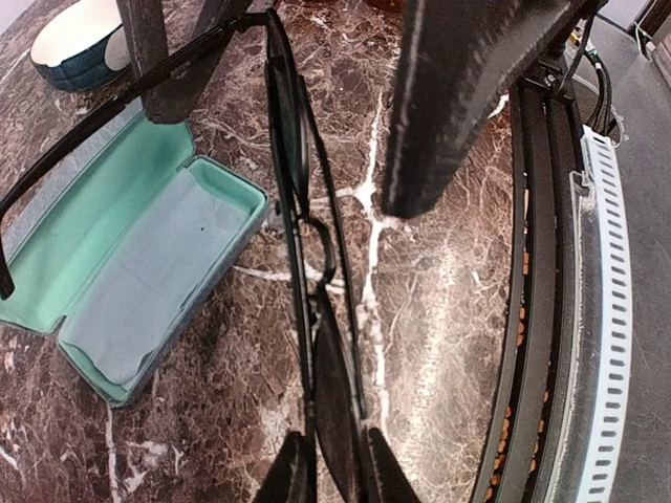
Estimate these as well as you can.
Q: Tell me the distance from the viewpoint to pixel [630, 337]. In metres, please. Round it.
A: Pixel [630, 337] sits about 0.21 metres away.
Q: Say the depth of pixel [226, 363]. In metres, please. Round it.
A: Estimated at 0.20 metres.
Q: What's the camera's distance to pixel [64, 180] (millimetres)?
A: Somewhere near 142 millimetres.
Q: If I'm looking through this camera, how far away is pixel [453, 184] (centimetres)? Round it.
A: Close to 25 centimetres.
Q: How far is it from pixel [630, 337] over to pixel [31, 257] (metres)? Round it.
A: Close to 0.40 metres.
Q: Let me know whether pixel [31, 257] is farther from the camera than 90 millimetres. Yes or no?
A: Yes.
